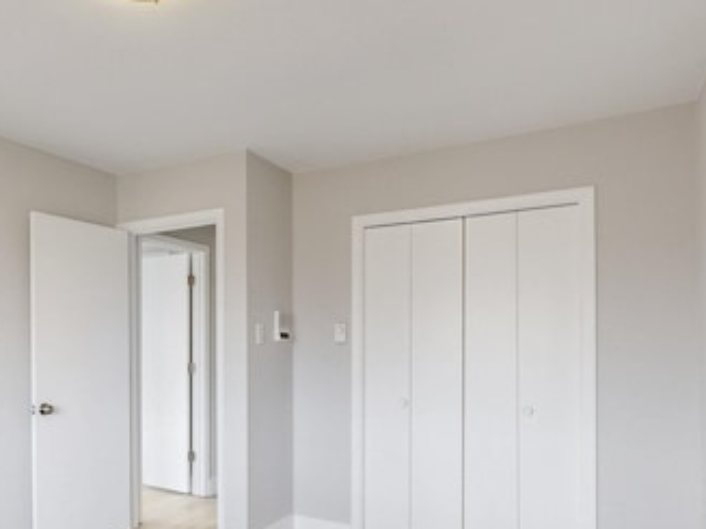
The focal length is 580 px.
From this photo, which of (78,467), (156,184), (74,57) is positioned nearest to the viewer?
(74,57)

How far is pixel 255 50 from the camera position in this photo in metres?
2.36

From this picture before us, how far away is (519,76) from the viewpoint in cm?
279

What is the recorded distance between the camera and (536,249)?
3433 millimetres

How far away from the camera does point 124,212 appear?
376 cm

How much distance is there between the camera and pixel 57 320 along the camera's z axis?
310 cm

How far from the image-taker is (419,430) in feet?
11.6

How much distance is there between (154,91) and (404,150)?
1.56 meters

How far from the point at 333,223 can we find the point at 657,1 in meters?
1.98

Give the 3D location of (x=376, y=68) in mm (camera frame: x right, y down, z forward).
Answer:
(61, -787, 2599)

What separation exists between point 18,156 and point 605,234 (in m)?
3.13

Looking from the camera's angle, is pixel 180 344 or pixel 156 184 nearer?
pixel 156 184

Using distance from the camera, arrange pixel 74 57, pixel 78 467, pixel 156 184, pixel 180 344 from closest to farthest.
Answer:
pixel 74 57 → pixel 78 467 → pixel 156 184 → pixel 180 344

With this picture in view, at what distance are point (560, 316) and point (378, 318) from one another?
970mm

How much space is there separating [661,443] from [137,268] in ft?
10.2

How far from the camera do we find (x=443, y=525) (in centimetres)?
342

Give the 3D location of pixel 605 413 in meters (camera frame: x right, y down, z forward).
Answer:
(1.21, 0.77, 3.16)

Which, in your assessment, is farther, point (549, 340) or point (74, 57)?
point (549, 340)

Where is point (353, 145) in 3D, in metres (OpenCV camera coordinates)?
(-0.04, -0.66, 3.53)

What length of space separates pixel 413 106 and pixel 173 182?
5.06 feet

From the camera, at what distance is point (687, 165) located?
321cm

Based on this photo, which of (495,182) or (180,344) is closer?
(495,182)

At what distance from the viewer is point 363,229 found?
149 inches
